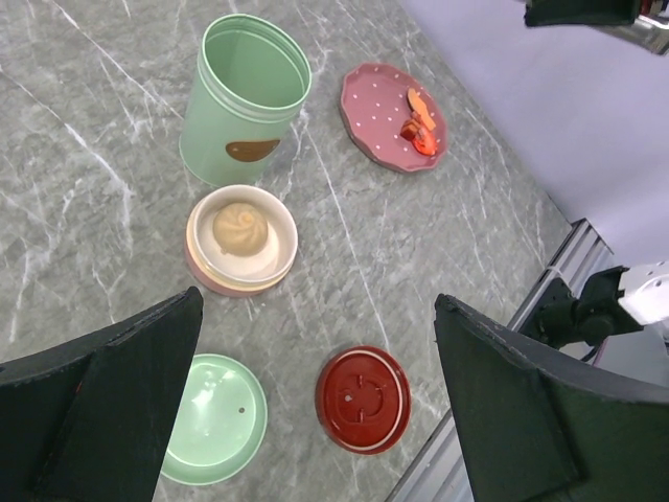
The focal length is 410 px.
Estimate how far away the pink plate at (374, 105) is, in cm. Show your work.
True size ≈ 19.5 cm
Edges: (348, 74), (437, 163)
Apparent size = sqrt((437 - 348)^2 + (163 - 74)^2) = 126 px
Distance from the camera = focal length * true size / apparent size = 410 * 19.5 / 126 = 63.5 cm
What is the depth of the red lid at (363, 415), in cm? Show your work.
True size ≈ 11.6 cm
Edges: (363, 346), (363, 453)
Apparent size = 453 - 346 = 107 px
Distance from the camera = focal length * true size / apparent size = 410 * 11.6 / 107 = 44.4 cm
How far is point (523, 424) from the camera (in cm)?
8.1
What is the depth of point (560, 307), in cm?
60.9
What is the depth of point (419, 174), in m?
0.645
